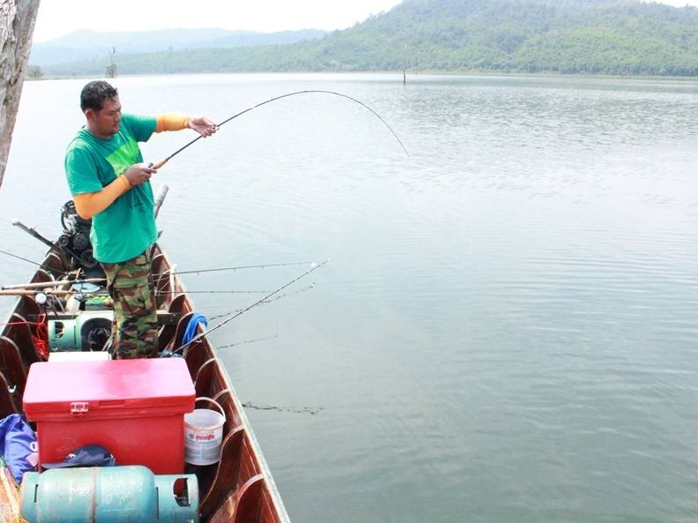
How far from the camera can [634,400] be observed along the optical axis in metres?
7.33

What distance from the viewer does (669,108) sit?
134 feet

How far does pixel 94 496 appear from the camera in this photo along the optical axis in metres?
3.41

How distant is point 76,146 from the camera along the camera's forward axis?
4.07 meters

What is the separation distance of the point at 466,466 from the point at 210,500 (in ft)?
9.23

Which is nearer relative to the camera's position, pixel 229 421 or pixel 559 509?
pixel 229 421

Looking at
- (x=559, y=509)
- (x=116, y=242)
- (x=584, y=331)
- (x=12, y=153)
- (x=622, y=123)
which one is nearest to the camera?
(x=116, y=242)

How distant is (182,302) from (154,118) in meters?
2.63

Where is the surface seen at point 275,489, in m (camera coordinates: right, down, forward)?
(-0.39, 1.23, 3.86)

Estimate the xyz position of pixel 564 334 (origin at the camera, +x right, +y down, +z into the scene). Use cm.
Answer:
(260, 89, 876)

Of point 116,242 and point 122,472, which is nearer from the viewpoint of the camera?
point 122,472

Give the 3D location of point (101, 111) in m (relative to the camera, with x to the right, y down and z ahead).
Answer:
(-1.41, -0.86, 4.09)

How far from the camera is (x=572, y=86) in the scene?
68.7 meters

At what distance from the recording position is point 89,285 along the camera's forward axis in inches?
285

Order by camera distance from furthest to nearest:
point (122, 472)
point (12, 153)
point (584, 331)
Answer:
point (12, 153), point (584, 331), point (122, 472)

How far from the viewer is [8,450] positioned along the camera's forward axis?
4.19 metres

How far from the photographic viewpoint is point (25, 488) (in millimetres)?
3411

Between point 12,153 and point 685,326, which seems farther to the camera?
point 12,153

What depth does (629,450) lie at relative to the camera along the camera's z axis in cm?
654

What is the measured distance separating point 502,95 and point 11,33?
169ft

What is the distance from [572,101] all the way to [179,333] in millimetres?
43539

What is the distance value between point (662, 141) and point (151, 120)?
24.3 m

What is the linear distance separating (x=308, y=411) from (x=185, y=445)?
9.75 feet
